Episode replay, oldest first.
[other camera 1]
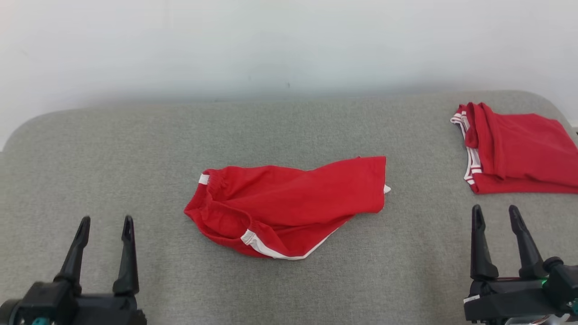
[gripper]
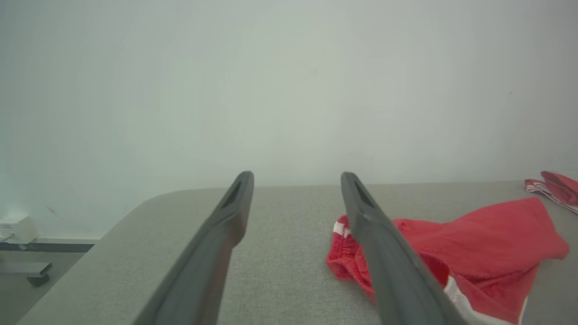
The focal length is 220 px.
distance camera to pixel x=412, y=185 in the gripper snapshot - 49 centimetres
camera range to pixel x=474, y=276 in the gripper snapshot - 23 centimetres
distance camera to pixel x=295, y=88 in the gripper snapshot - 58 centimetres
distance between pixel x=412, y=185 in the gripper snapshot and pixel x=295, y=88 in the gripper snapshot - 37 centimetres
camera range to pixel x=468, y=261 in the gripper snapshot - 24 centimetres
